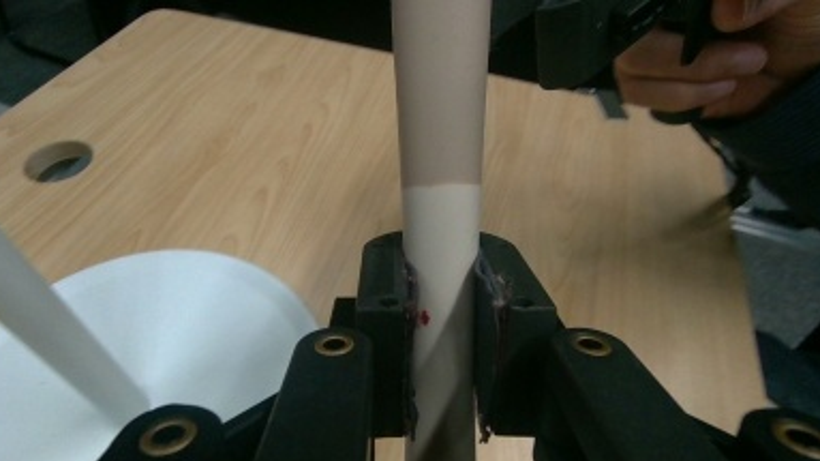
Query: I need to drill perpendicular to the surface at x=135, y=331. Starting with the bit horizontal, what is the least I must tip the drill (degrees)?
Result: 90
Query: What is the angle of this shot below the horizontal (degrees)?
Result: 49
